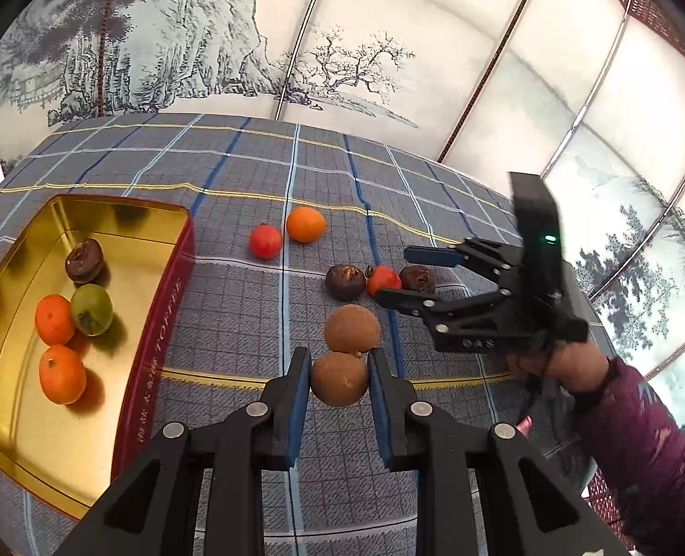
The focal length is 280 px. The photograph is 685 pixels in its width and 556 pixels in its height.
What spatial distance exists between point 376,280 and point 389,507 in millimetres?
193

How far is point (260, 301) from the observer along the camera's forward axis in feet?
0.74

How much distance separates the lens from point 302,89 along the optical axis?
1.903 ft

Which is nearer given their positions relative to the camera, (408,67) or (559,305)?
(559,305)

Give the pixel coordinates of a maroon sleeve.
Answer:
(637, 434)

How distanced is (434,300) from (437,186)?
16.32 inches

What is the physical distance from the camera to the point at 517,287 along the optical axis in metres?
0.18

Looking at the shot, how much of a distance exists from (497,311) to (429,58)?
700 mm

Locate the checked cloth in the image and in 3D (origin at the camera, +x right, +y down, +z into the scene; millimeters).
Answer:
(233, 302), at (-89, 20, 217)

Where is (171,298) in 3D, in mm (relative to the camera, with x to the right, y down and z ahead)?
(-121, 14, 171)

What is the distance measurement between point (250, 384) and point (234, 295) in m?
0.08

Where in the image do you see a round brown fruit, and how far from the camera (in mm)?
(339,379), 100 mm

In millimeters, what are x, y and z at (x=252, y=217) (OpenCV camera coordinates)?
(-98, -67, 292)

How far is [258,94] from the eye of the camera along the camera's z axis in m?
0.56

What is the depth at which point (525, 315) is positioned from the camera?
16.3 centimetres

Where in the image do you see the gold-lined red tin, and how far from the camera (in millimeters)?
[159,321], 150 millimeters

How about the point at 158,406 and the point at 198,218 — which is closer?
the point at 158,406

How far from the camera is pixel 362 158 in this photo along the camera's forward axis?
1.649 ft

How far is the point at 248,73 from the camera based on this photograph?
51.0 centimetres

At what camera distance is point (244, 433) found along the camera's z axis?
0.204ft

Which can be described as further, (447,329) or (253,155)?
(253,155)
